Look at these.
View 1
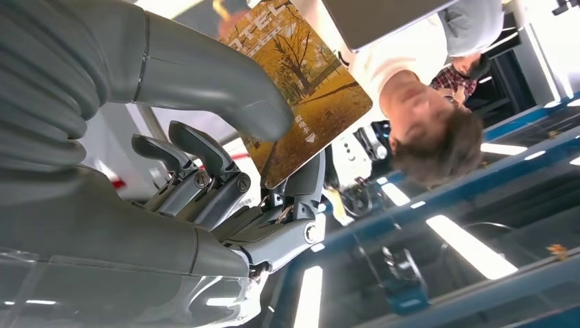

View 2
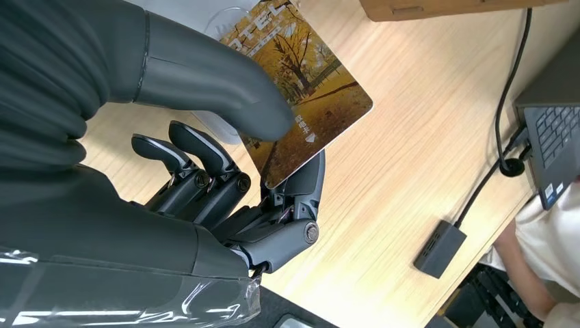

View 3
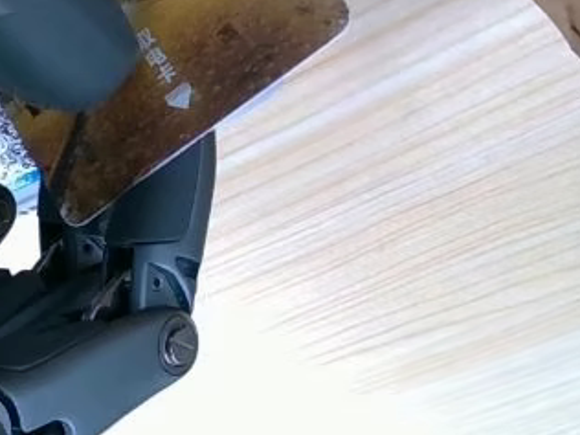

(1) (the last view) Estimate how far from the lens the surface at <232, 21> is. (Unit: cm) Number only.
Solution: 12.6
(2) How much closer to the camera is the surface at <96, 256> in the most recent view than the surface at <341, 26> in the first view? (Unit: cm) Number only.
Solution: 12.6
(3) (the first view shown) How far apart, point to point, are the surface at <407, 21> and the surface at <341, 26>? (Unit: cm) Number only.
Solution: 5.4
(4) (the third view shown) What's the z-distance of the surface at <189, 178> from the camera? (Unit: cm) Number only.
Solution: 13.6
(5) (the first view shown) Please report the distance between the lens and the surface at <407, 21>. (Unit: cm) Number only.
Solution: 25.0
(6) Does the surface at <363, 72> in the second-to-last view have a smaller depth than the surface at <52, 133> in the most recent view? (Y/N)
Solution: N
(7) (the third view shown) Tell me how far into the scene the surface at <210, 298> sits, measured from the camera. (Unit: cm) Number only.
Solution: 29.6
